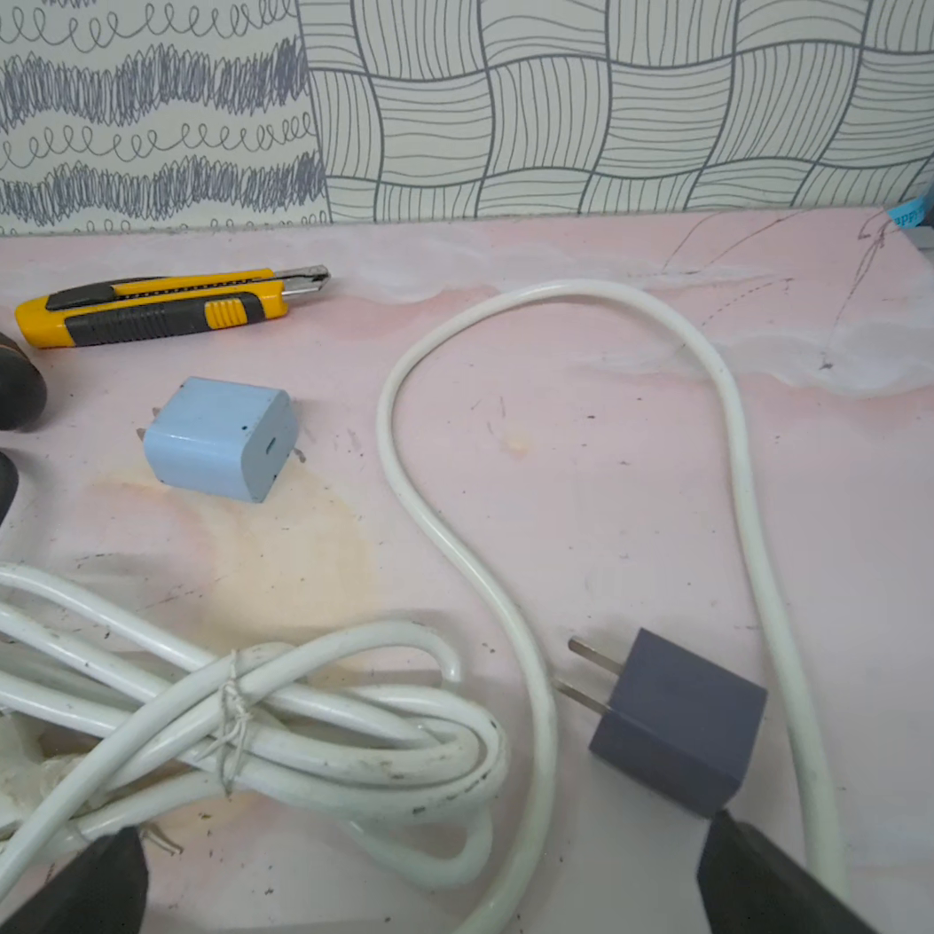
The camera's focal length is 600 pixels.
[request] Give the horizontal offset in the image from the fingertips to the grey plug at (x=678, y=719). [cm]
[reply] 6cm right
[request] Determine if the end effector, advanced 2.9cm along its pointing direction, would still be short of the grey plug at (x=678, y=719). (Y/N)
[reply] Y
